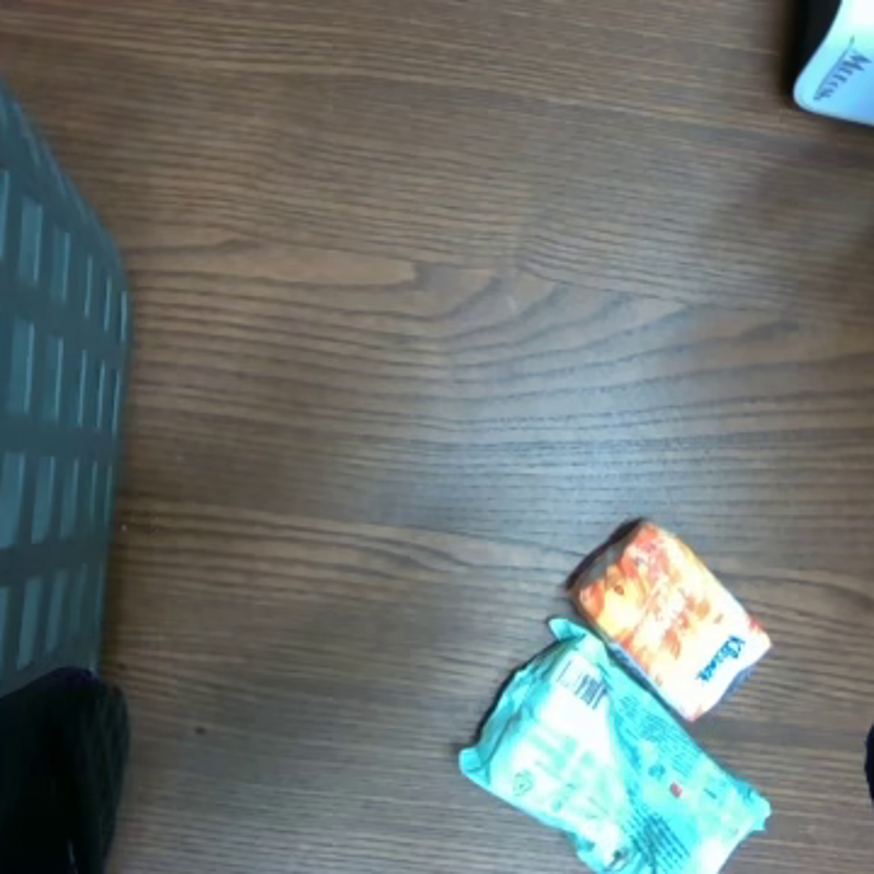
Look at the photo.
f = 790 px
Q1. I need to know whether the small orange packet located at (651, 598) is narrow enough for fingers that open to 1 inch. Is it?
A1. no

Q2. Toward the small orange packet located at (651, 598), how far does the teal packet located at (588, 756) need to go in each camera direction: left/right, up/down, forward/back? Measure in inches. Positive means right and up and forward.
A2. 1.1, 2.6, 0.1

